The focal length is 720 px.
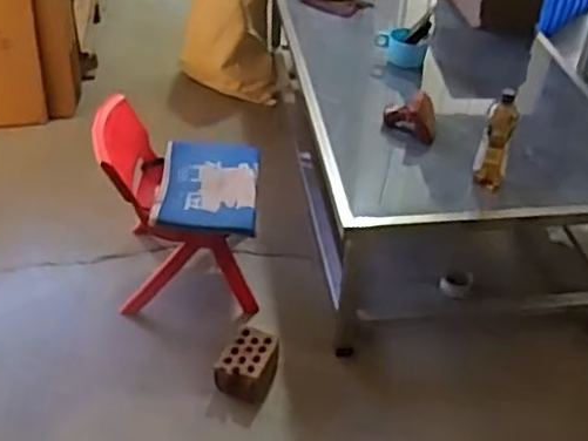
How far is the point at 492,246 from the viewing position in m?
2.036

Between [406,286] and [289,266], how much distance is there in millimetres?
338

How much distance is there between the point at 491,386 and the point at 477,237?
0.420 m

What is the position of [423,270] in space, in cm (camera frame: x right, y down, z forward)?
(36.5, 14.1, 205.0)

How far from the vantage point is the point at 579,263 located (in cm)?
197.6

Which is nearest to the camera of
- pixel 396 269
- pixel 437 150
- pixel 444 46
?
pixel 437 150

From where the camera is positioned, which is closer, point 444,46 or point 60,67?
point 444,46

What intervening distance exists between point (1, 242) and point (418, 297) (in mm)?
1213

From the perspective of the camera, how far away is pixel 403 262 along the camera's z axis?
2.049m

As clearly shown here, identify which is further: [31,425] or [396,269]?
[396,269]

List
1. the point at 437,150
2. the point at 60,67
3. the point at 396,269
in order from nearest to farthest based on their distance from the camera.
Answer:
the point at 437,150
the point at 396,269
the point at 60,67

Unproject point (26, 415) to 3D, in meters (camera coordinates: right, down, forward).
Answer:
(-0.695, 0.507, 1.867)

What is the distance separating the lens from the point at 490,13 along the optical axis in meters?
2.215

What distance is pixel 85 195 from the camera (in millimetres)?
2159

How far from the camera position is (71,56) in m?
2.639

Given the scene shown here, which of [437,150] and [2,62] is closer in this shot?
[437,150]

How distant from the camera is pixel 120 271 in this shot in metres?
2.078

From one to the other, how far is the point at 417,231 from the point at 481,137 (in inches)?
19.94

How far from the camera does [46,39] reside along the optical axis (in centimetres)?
254.5

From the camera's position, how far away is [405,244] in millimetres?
2059

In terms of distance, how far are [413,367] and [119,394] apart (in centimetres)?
78.5

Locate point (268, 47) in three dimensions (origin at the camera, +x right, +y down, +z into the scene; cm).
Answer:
(-9.8, -65.8, 274.8)

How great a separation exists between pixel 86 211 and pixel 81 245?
0.104 metres
